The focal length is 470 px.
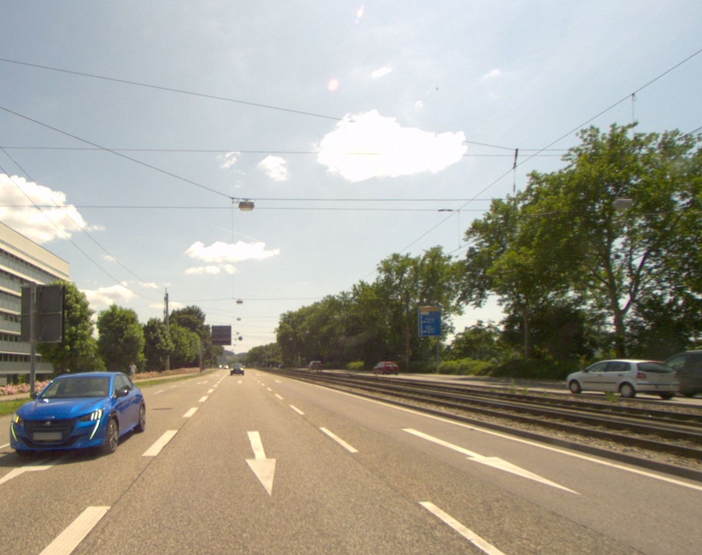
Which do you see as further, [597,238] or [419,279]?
[419,279]

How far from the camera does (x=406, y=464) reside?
758 centimetres

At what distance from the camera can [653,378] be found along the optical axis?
1896cm

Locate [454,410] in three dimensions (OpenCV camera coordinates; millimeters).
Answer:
(3116, 4309, 15704)

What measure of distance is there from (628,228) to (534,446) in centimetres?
3675

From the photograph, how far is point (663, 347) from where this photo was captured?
33183 millimetres

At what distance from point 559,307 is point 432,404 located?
29.5m

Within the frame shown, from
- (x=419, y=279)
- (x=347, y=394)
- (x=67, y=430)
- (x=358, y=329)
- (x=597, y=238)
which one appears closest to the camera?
(x=67, y=430)

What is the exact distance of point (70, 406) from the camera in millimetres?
7211

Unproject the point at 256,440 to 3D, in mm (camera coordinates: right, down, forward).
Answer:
(-2003, 3464, 9463)

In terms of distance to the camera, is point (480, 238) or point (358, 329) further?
point (358, 329)

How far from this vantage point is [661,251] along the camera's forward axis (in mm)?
34493

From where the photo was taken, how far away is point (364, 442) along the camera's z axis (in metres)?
9.59

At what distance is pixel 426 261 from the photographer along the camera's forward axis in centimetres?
6987

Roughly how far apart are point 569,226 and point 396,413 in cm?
2427

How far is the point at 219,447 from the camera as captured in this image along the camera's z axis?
8517 mm

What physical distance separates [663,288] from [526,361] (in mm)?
13410

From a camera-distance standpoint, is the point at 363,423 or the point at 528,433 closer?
the point at 528,433

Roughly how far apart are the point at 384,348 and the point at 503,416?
6310cm

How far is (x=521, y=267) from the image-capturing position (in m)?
38.2

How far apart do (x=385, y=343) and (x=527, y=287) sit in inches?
1673

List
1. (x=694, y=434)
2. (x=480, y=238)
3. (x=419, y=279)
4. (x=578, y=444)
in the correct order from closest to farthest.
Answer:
(x=578, y=444) < (x=694, y=434) < (x=480, y=238) < (x=419, y=279)

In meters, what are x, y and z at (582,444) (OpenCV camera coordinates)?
(4.40, 3.38, 10.27)
